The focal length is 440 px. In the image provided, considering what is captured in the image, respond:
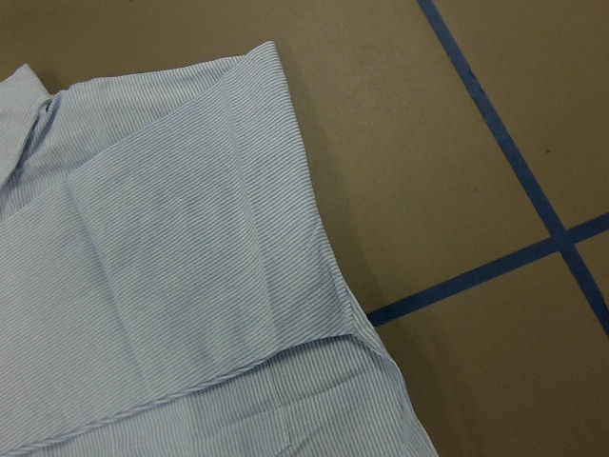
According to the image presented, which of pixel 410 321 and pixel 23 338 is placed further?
pixel 23 338

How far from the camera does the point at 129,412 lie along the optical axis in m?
0.29

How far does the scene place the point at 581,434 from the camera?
257 mm

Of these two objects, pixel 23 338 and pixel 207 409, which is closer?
pixel 207 409

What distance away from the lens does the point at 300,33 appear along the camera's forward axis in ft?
1.13

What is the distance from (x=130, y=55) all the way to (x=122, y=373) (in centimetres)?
25.0

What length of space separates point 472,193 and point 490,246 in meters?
0.04

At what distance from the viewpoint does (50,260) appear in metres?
0.33

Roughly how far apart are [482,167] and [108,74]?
302mm

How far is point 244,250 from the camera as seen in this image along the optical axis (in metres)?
0.30

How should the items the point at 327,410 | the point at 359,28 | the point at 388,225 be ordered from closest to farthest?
the point at 327,410, the point at 388,225, the point at 359,28

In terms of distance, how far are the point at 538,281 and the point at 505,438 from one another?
9.7 centimetres

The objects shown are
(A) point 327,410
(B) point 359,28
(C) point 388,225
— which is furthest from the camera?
(B) point 359,28

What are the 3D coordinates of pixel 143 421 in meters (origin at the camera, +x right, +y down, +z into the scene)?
(-0.107, 0.127, 0.288)

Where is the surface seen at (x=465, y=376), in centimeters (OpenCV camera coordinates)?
(9.9, 9.2, 27.2)

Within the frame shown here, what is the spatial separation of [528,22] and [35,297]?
41.2 centimetres

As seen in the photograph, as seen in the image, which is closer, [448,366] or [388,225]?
[448,366]

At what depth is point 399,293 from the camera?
0.947 ft

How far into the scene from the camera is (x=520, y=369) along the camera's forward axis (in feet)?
0.88

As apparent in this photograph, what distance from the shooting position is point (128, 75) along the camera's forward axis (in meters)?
0.35

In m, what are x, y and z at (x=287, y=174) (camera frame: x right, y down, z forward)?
(-0.012, -0.036, 0.305)

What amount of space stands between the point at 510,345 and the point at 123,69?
0.35m

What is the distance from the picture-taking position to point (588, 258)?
10.96 inches
